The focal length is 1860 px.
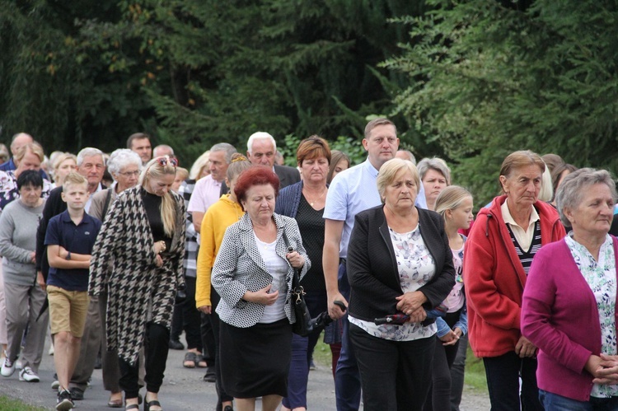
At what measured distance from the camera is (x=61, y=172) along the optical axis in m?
21.8

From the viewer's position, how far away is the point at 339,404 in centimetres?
1409

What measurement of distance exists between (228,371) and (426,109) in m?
17.2

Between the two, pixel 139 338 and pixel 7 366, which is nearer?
pixel 139 338

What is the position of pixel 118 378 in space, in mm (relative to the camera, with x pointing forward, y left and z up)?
(16859, 1728, -1568)

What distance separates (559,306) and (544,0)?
10.8 meters

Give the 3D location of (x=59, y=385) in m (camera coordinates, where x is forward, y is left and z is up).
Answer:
(16.58, 2.22, -1.61)

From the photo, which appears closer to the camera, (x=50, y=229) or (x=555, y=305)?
(x=555, y=305)

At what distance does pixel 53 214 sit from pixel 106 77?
105ft

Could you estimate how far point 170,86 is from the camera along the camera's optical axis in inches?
1951

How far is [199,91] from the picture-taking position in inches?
1670

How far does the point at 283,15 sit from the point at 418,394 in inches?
1042

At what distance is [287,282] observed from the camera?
13.2 meters

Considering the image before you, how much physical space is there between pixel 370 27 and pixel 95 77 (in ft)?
54.6

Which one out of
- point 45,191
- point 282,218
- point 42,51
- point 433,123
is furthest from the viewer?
point 42,51

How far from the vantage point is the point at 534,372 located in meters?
11.6

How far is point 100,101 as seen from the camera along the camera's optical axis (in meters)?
48.8

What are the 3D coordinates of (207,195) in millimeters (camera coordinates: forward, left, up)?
(19969, 1092, 106)

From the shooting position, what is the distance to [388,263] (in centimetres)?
1158

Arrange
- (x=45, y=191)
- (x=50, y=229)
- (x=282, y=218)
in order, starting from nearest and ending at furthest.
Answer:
(x=282, y=218)
(x=50, y=229)
(x=45, y=191)

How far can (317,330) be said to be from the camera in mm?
14703

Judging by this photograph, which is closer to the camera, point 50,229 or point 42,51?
point 50,229

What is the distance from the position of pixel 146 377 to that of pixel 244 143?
75.0 ft
